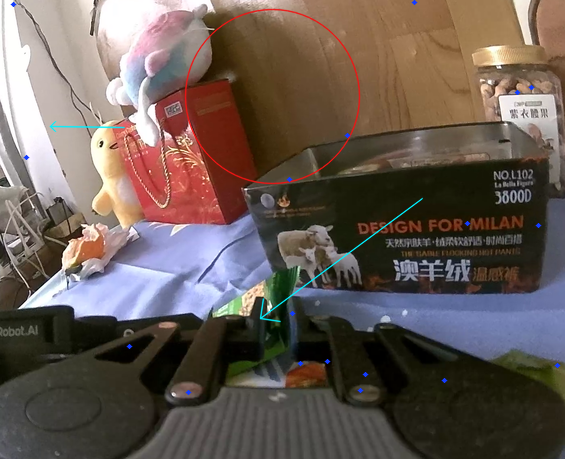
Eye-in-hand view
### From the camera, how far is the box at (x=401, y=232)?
0.166 m.

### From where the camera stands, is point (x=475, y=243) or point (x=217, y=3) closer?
Point (x=475, y=243).

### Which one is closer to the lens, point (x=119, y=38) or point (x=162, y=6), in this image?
Point (x=162, y=6).

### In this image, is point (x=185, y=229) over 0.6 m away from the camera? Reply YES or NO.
NO.

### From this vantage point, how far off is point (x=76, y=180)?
0.630 m.

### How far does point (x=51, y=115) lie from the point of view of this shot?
0.554 m.

